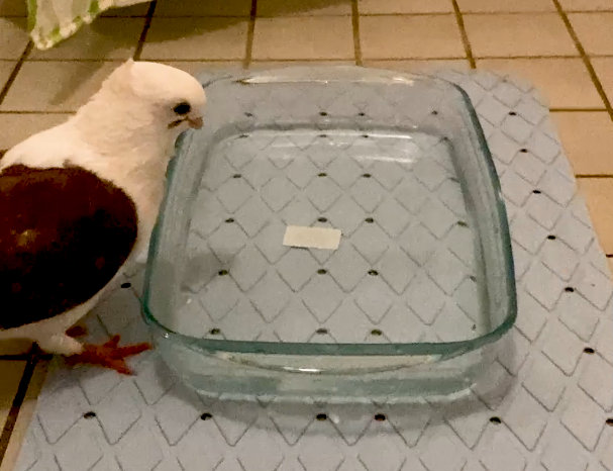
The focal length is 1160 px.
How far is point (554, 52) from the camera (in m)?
0.946
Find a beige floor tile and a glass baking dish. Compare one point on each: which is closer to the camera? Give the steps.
Beige floor tile: at (552, 79), depth ≈ 91.4 cm
Glass baking dish: at (380, 264), depth ≈ 77.2 cm
Depths: 77.2 < 91.4
Closer to the camera: glass baking dish
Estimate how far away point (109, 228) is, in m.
0.642
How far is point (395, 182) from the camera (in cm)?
82.8
